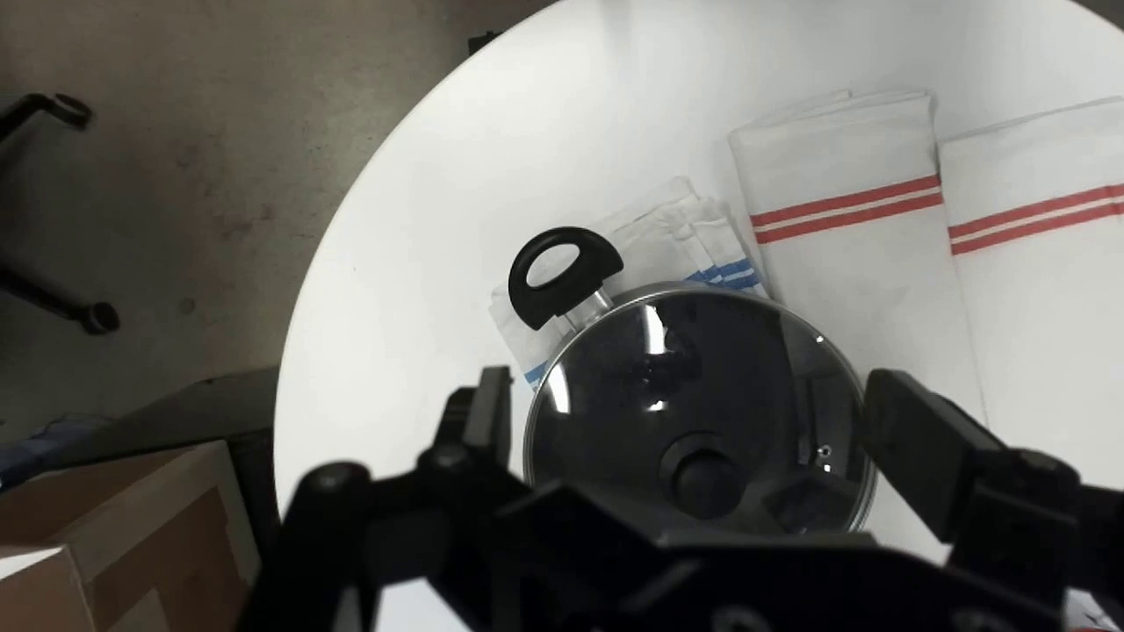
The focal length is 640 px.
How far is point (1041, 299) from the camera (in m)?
0.539
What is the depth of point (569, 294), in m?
0.460
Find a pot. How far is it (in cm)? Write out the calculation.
Pixel: (696, 406)
Edges: (554, 357), (874, 483)
Apparent size = √((874 − 554)² + (483 − 357)²) = 344 px
Physical size ≈ 24.5 cm
Depth = focal length × physical size / apparent size = 640 × 24.5 / 344 = 45.6 cm
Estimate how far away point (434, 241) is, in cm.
56.7
